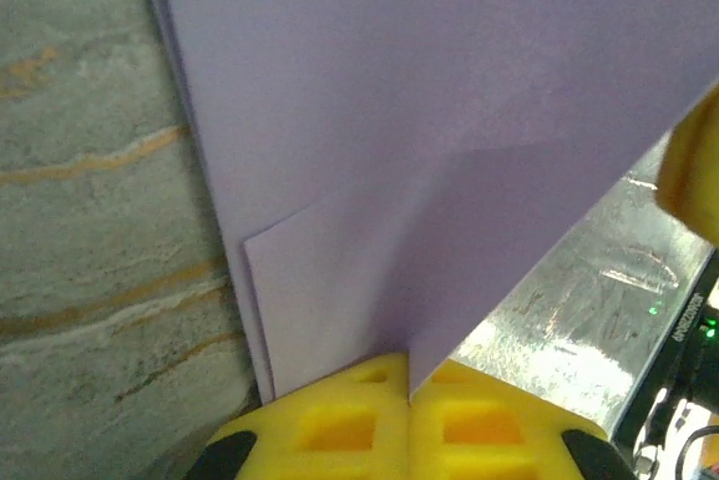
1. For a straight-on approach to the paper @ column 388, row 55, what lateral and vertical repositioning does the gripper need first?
0.3 centimeters left, 6.0 centimeters up.
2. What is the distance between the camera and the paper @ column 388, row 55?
6.8 centimeters.
